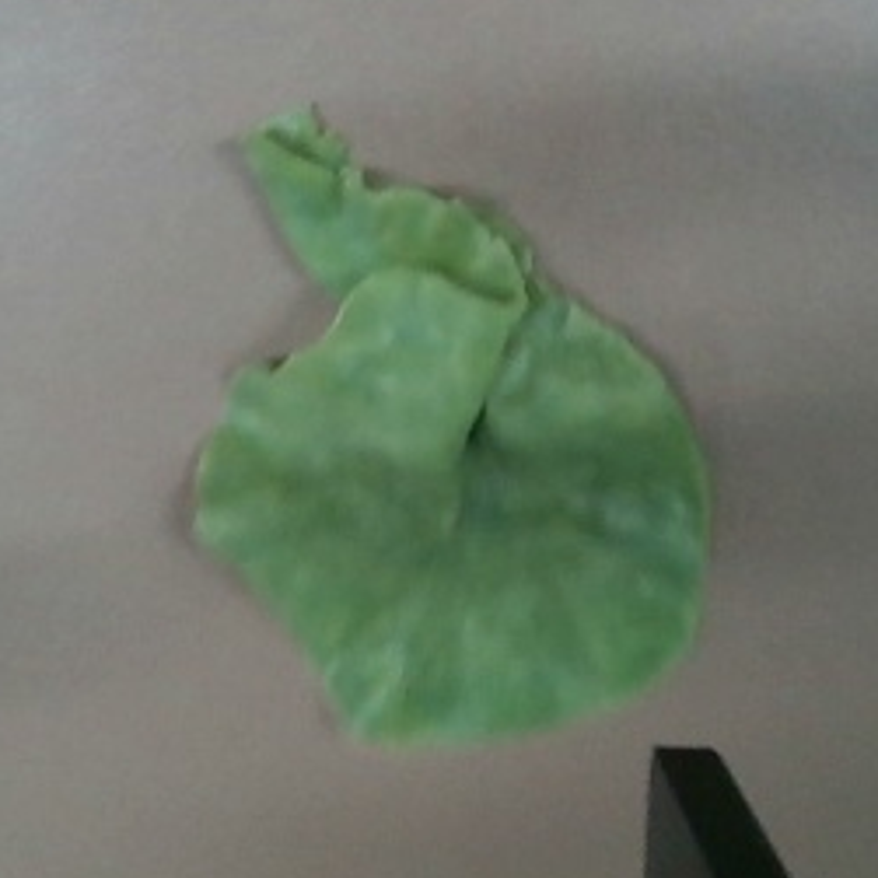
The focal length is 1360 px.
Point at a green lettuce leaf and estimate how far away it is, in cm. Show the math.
Position in the image: (452, 491)
Edge pixels: (241, 573), (579, 308)
Span in the image = √((579 − 241)² + (573 − 308)²) = 429 px
Physical span ≈ 9.5 cm
Distance = focal length × physical span / span in the image = 1360 × 9.5 / 429 = 30.1 cm
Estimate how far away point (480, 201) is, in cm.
29.4
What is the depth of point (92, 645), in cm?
30.7
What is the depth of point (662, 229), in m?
0.295
